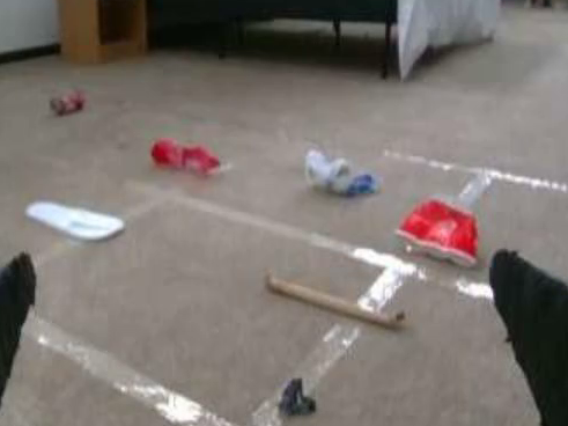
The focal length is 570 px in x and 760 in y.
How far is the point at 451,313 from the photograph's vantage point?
982mm

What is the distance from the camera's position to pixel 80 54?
10.192 ft

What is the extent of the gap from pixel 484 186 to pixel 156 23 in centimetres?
246.0

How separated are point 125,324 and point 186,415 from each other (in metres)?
0.231

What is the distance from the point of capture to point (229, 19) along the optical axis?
3.179 m

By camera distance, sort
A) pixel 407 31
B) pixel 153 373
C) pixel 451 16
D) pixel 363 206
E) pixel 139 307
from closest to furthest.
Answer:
pixel 153 373, pixel 139 307, pixel 363 206, pixel 407 31, pixel 451 16

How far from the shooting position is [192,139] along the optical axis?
1834 mm

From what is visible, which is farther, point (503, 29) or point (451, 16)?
point (503, 29)

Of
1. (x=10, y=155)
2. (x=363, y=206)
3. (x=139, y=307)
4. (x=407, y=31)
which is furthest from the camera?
(x=407, y=31)

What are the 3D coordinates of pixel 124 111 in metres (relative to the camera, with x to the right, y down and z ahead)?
(-0.627, -0.297, 2.171)

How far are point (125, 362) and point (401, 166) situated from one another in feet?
3.394

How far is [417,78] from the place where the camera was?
2790 mm

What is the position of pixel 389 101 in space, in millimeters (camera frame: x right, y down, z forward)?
(416, -333, 2360)

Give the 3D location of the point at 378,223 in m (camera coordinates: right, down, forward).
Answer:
(0.209, 0.021, 1.295)

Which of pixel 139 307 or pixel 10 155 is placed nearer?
pixel 139 307

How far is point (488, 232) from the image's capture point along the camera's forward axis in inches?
50.30

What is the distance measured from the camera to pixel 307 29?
408.1 cm

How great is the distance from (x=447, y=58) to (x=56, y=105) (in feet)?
6.942

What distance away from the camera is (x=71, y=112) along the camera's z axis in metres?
2.149

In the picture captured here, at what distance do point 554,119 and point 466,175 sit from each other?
0.726m

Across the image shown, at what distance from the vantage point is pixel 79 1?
3040 millimetres

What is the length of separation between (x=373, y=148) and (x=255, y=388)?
1.107 m

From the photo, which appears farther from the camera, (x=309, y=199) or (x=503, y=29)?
(x=503, y=29)
